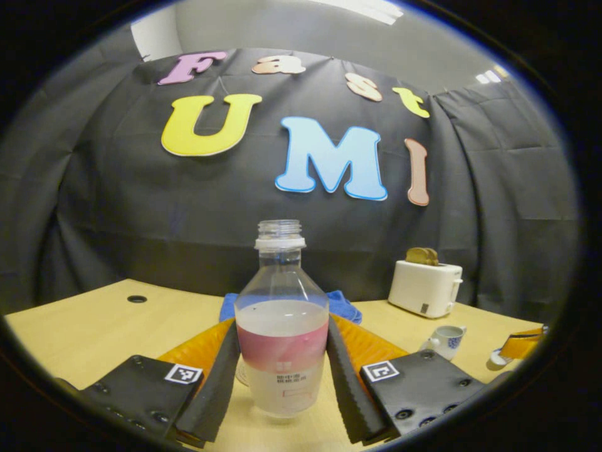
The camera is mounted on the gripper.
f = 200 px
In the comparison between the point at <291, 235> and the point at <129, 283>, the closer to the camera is the point at <291, 235>.
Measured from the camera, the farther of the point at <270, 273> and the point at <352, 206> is the point at <352, 206>.
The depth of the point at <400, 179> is 67.2 cm.
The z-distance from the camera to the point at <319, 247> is 58.1 cm.
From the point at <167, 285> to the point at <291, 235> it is 57.1 cm.
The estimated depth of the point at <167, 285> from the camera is 48.4 cm.
